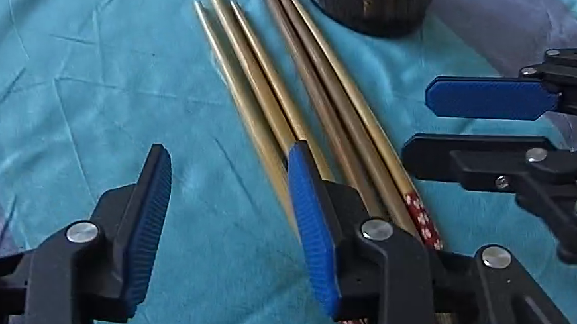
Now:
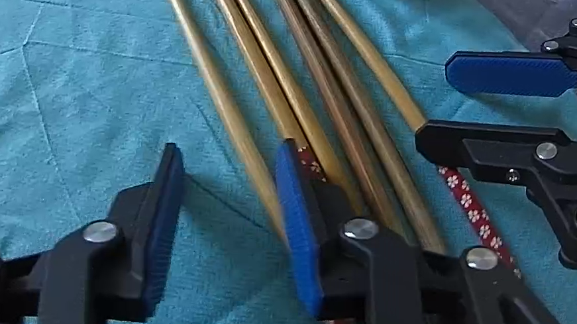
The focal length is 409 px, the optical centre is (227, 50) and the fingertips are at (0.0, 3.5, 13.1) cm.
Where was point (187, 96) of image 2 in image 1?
[208, 132]
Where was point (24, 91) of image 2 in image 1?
[57, 122]
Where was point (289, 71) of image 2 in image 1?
[297, 111]
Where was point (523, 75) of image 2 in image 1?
[503, 98]
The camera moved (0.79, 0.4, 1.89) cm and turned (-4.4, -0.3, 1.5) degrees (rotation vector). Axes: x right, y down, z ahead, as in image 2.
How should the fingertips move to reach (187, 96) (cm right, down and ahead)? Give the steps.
In image 1: (208, 132)
Lens distortion: small
Corrected for the turn = (208, 132) rotated by (4.4, 0.3, -1.5) degrees = (212, 100)
Disparity in x = 212 - 187 = 25 px
Pixels from centre = 212 - 227 = -15 px
Depth = (focal length * move right - pixels from centre * move ahead) / disparity = (409 * 0.79 - (-15) * 1.89) / 25 = (323.11 - (-28.35)) / 25 = 351.46 / 25 = 14.1 cm
Right of the camera = (x - centre x) * depth / focal length = (187 - 227) * 14.1 / 409 = -1.4 cm
Down from the camera = (y - centre y) * depth / focal length = (96 - 50) * 14.1 / 409 = 1.6 cm
Offset = (right, down, depth) - fingertips = (-1.4, 1.6, 14.1) - (0.0, 3.5, 13.1) = (-1.4, -1.9, 1.0) cm
Between the fingers? maybe
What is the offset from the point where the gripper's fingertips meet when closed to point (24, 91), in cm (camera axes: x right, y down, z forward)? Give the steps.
In image 1: (57, 122)
Lens distortion: too large to triangulate
Depth ≈ 13.8 cm
Right of the camera ≈ -7.6 cm
Down from the camera ≈ 1.5 cm
Offset = (right, down, depth) - fingertips = (-7.6, 1.5, 13.8) - (0.0, 3.5, 13.1) = (-7.6, -2.0, 0.7) cm
Between the fingers? no
